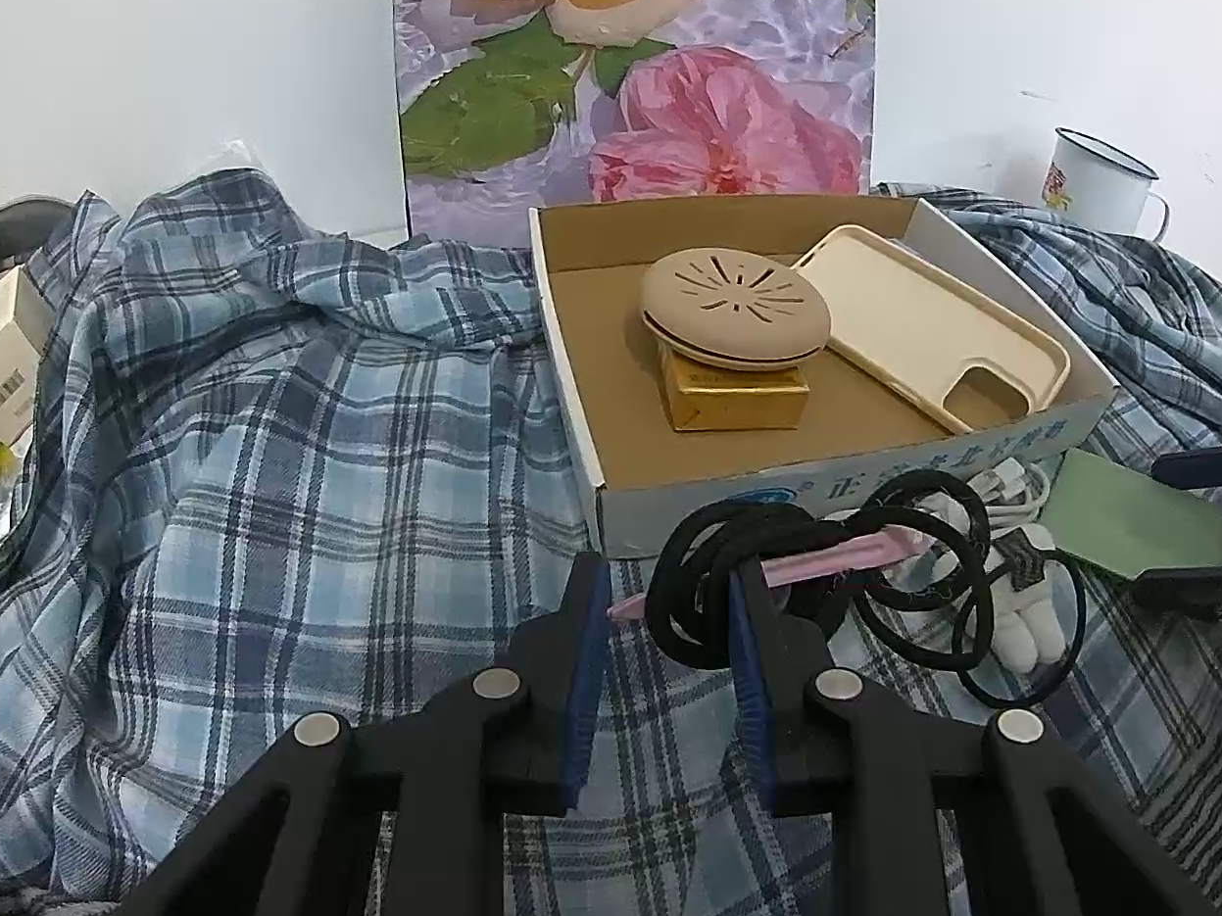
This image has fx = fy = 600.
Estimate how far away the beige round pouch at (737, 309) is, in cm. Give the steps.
True size ~ 7.7 cm
Edges: (641, 292), (829, 327)
Size in pixels = sqrt((829 - 641)**2 + (327 - 292)**2) = 191 px
Depth = focal length * true size / size in pixels = 600 * 7.7 / 191 = 24.2 cm
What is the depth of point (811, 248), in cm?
34.2
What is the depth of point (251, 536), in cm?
17.3
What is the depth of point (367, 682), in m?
0.155
